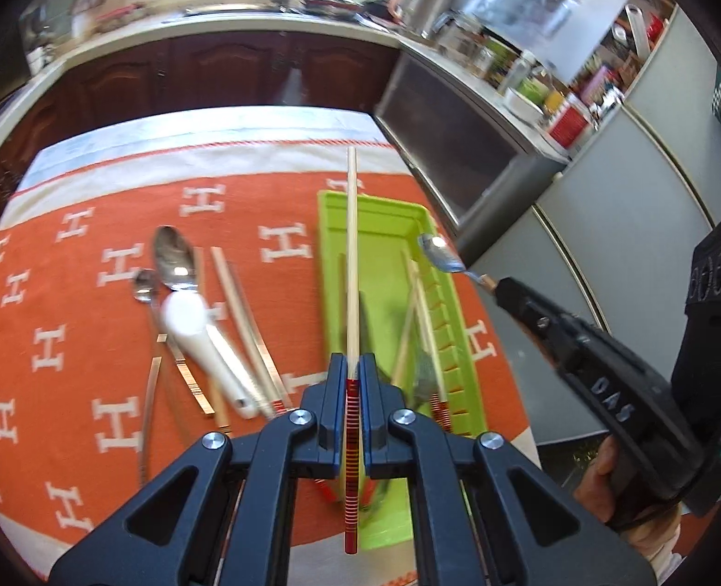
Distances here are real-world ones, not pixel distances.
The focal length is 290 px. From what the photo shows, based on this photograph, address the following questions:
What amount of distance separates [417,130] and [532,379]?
0.80m

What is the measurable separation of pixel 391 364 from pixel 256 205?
21.7 cm

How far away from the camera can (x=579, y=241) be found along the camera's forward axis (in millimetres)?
461

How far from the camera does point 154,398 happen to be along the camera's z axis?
0.17 m

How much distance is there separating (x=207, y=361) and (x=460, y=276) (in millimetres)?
287

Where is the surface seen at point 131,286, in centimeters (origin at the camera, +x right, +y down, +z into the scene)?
(-21.2, -0.4, 20.1)

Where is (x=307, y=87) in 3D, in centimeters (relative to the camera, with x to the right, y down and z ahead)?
(-17.6, -69.1, 76.3)

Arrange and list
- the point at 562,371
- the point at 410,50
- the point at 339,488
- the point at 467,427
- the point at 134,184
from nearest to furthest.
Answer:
the point at 562,371
the point at 339,488
the point at 467,427
the point at 134,184
the point at 410,50

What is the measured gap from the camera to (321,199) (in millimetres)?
255

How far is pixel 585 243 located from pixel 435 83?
60.9cm

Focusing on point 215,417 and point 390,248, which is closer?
point 215,417

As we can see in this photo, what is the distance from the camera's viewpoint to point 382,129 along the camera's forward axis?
0.91 metres

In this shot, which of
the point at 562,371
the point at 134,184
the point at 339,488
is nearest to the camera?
the point at 562,371

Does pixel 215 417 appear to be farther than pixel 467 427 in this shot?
No

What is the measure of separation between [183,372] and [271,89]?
91.3 centimetres

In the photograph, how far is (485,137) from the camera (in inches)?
23.19

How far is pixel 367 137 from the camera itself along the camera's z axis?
42.7 centimetres

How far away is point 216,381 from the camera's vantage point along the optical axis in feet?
0.62

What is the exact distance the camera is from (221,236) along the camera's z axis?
25.6 centimetres

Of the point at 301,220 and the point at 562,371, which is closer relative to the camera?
the point at 562,371

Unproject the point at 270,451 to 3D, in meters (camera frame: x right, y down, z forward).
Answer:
(-0.024, 0.043, 0.066)

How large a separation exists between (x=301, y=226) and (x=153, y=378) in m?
0.21

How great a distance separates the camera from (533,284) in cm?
58.4
